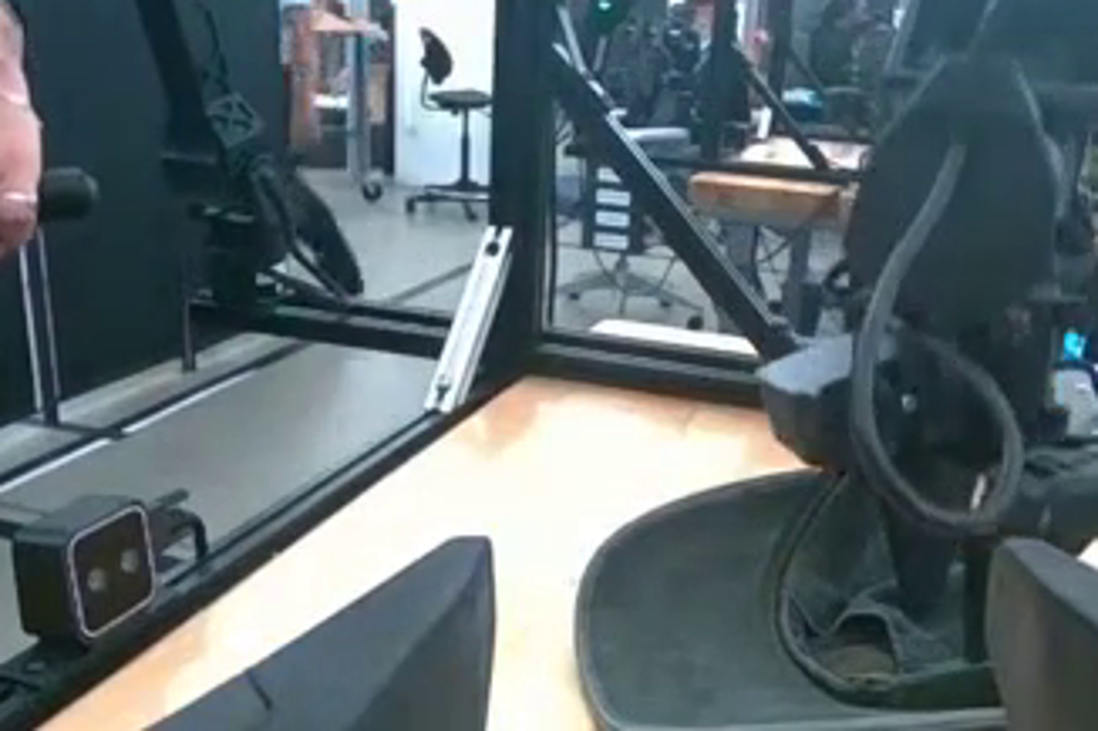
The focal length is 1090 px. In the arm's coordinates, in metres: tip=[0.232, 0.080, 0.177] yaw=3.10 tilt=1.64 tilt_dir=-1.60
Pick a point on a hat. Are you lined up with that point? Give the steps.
Hat: at (732, 631)
Spot straight below the gripper: below the picture
Gap right in the picture ≈ 0.040 m
Gap up in the picture ≈ 0.300 m
Picture right, in the arm's axes = (cos(yaw), sin(yaw)) = (cos(3.10), sin(3.10)) = (-0.999, 0.042)
Picture up, in the arm's axes = (-sin(yaw), cos(yaw)) = (-0.042, -0.999)
Move = gap right · picture right + gap up · picture up = 0.040 · (-0.999, 0.042) + 0.300 · (-0.042, -0.999) = (-0.053, -0.298) m
Goal = tip + move = (0.232, 0.080) + (-0.053, -0.298) = (0.179, -0.218) m
Length of the move = √((-0.053)² + (-0.298)²) = 0.303 m
Lined up (within 0.02 m)? 0.303 ≥ 0.02, so no
